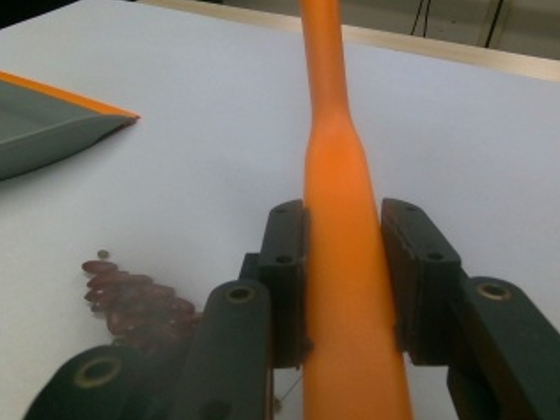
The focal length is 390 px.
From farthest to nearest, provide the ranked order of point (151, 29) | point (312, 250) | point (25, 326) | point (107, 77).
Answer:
point (151, 29) → point (107, 77) → point (25, 326) → point (312, 250)

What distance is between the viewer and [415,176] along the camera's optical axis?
0.22m

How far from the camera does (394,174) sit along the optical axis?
8.86 inches

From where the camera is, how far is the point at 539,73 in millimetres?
351

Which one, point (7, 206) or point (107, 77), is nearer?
point (7, 206)

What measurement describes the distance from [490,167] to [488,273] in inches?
3.31

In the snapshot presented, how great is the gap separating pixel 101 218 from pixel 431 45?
14.79 inches

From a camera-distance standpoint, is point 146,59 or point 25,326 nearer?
point 25,326

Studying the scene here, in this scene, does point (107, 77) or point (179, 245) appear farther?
point (107, 77)

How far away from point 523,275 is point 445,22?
133.4 centimetres

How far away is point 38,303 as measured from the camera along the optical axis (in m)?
0.17

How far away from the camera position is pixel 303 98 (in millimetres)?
294

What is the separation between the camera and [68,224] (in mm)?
210

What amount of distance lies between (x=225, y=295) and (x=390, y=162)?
18.7cm

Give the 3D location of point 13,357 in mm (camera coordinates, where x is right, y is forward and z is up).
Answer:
(-104, 158, -58)

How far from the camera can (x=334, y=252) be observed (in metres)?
0.09

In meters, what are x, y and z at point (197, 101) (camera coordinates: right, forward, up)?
(-0.062, 0.298, 0.083)

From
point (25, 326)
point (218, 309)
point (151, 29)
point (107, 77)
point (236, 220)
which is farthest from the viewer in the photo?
point (151, 29)

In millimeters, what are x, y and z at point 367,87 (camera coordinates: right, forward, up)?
(70, 302, 98)

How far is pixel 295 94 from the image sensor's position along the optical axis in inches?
11.79

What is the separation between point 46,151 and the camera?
0.24 metres

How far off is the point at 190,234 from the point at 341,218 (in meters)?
0.12

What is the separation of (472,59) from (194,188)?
0.32 m
